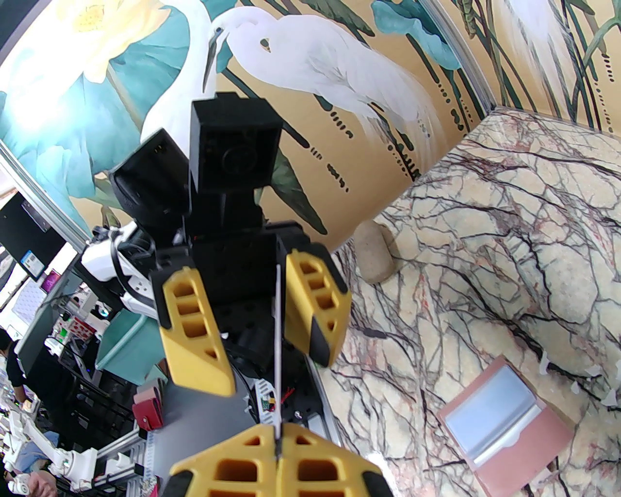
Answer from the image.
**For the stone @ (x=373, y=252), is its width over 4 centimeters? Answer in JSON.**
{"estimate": true}

